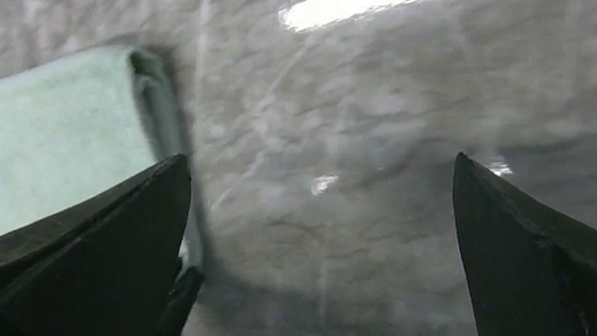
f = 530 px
Align with the green towel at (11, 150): left or right? Answer: Left
What forward advance puts the fingertips level with the green towel? Roughly is fine. Answer: Approx. 0.09 m
